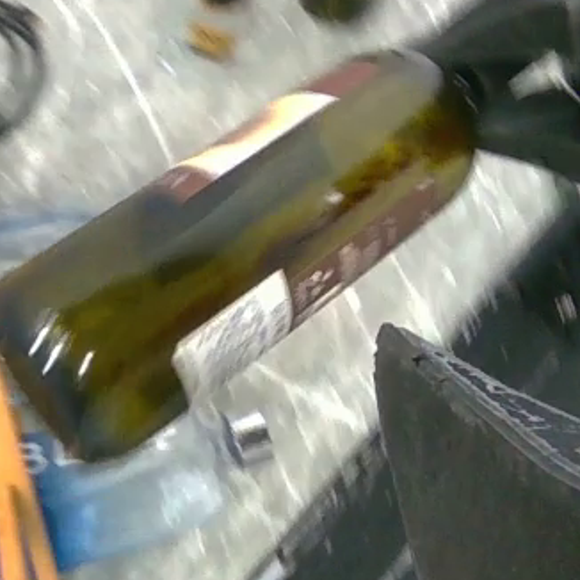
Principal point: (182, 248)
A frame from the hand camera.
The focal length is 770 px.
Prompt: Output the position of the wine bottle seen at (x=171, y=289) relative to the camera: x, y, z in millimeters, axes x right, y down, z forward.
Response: [-4, 12, 238]

